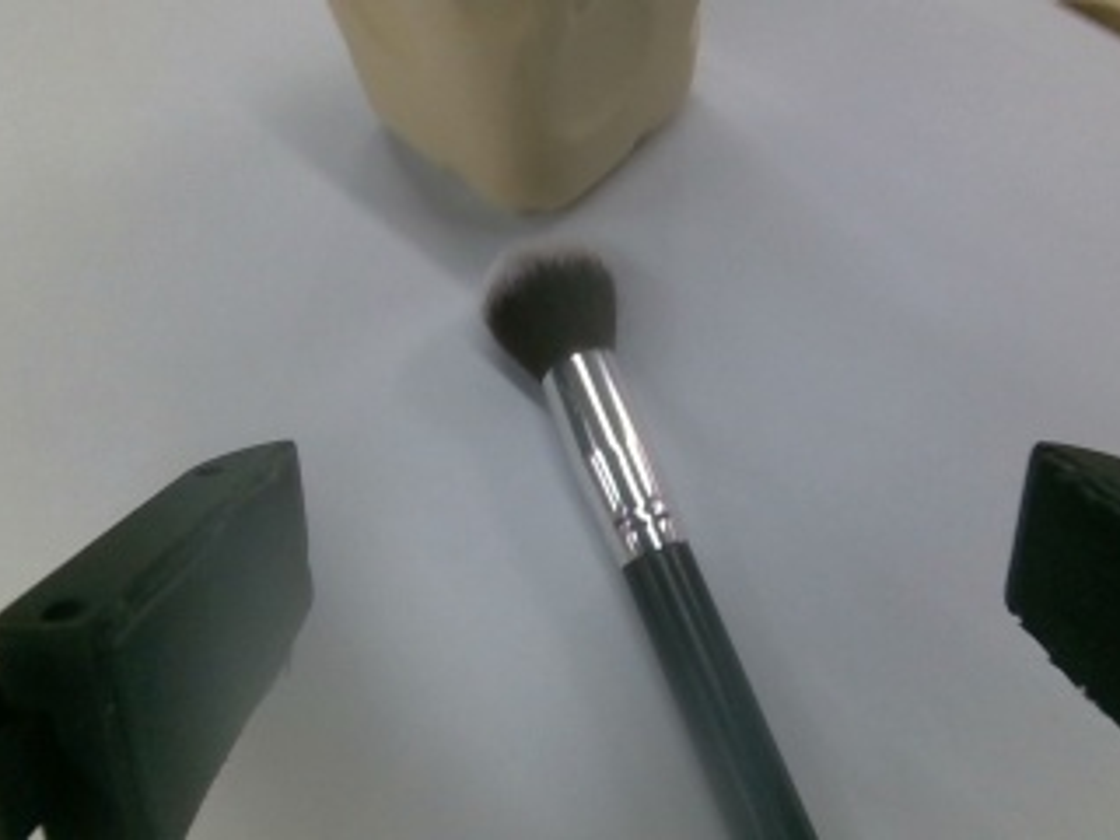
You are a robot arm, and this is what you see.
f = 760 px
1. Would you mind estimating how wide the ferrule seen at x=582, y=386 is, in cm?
It measures about 1.5 cm.
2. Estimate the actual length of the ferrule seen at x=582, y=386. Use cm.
About 5.0 cm.
